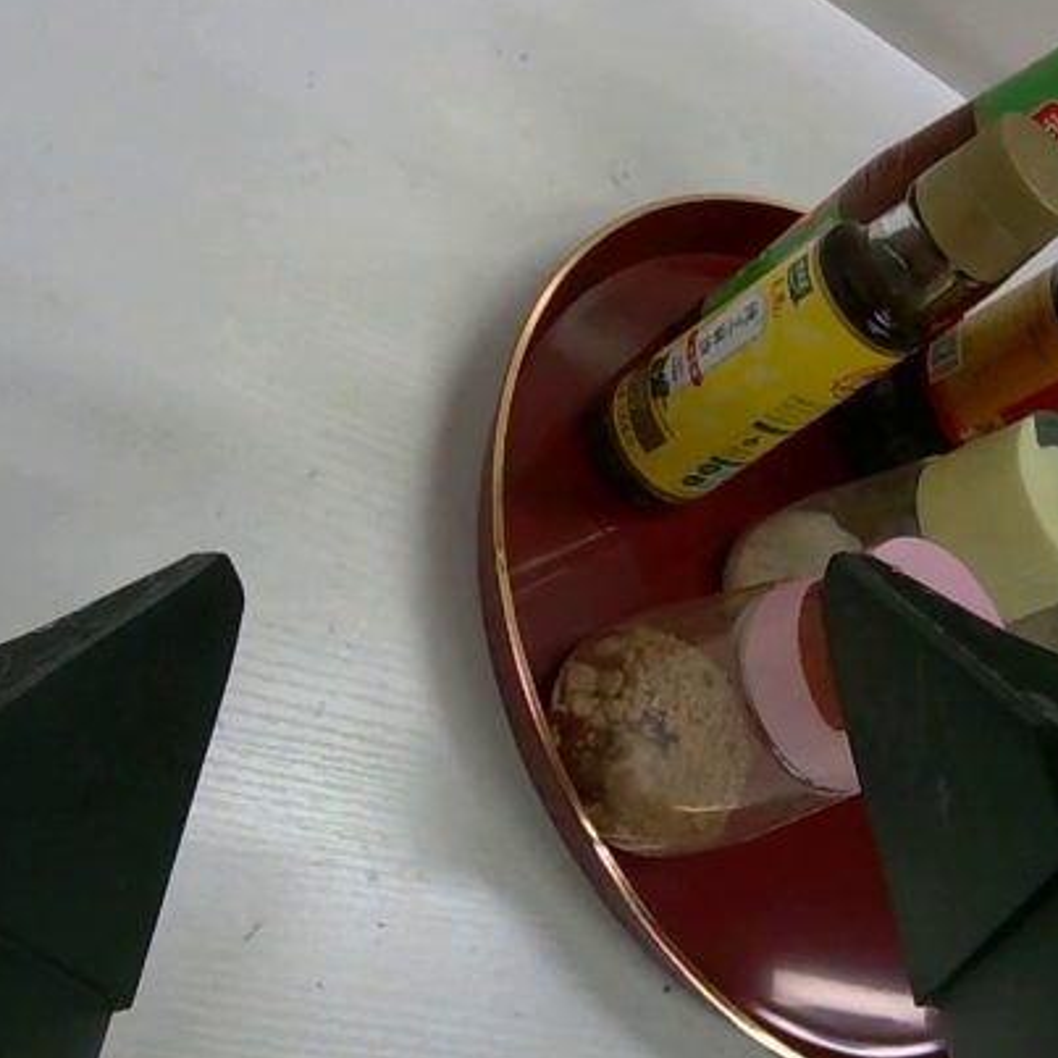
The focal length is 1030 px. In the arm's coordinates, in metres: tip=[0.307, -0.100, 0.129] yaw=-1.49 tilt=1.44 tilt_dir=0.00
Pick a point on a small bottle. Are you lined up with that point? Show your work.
Small bottle: at (767, 363)
Where the gripper would land if lowered vertically: (263, 753)
Gap right in the image ≈ 0.089 m
Gap up in the image ≈ 0.092 m
Image right, in the arm's axes = (cos(yaw), sin(yaw)) = (cos(-1.49), sin(-1.49)) = (0.081, -0.997)
Image up, in the arm's axes = (-sin(yaw), cos(yaw)) = (0.997, 0.081)
Move = gap right × image right + gap up × image up = 0.089 × (0.081, -0.997) + 0.092 × (0.997, 0.081) = (0.099, -0.081) m
Target = tip + move = (0.307, -0.100) + (0.099, -0.081) = (0.406, -0.181) m
Distance to move = √(0.099² + (-0.081)²) = 0.128 m
Lined up (within 0.02 m)? 0.128 ≥ 0.02, so no
